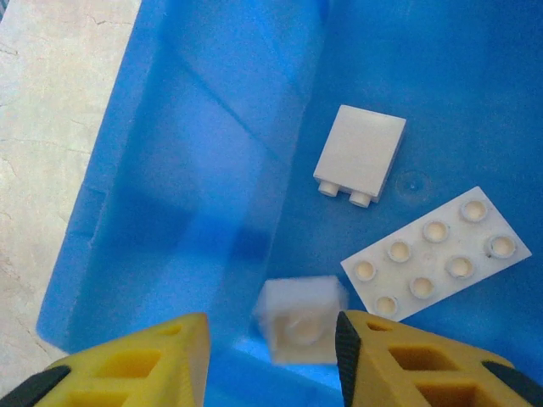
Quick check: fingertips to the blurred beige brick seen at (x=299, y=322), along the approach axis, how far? ~3.2 centimetres.
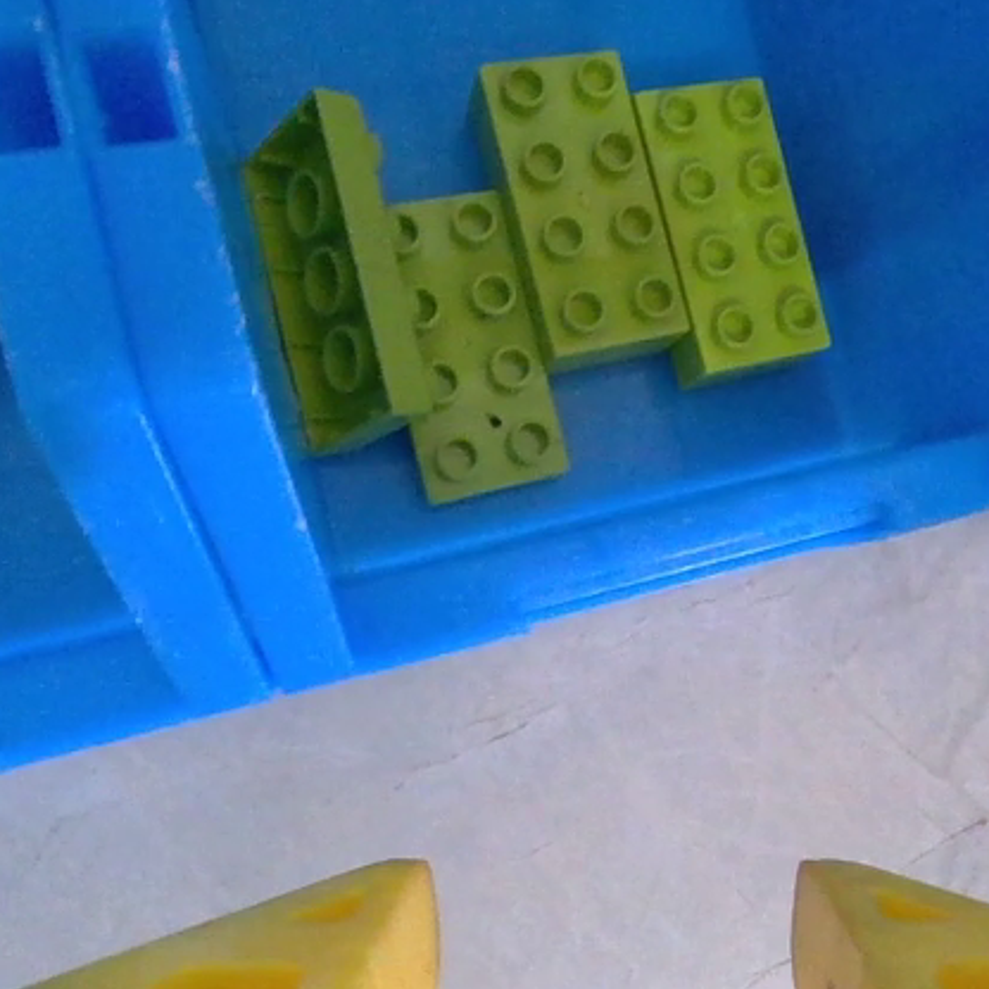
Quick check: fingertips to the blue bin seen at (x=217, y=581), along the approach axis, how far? ~3.7 centimetres.
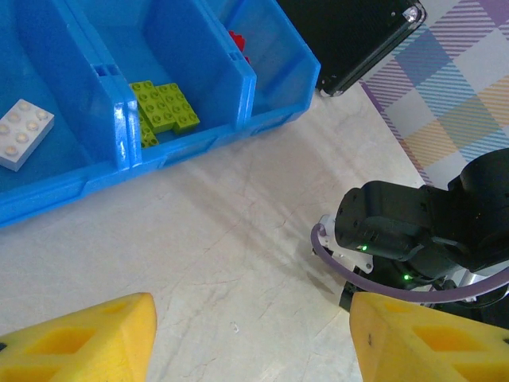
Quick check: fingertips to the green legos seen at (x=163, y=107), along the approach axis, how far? ~31.9 centimetres.
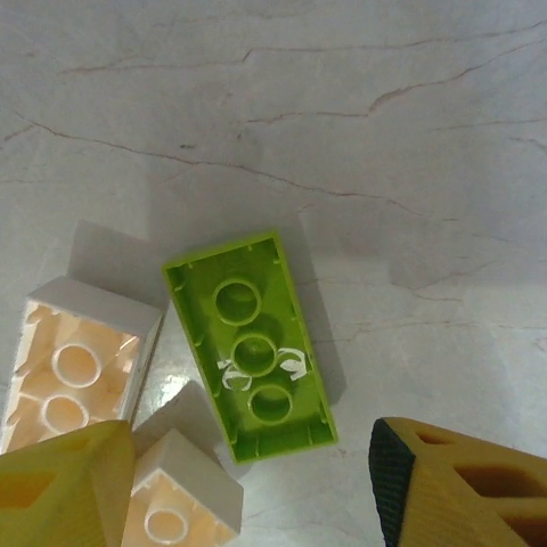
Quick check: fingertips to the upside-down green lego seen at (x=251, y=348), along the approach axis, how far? ~3.6 centimetres.
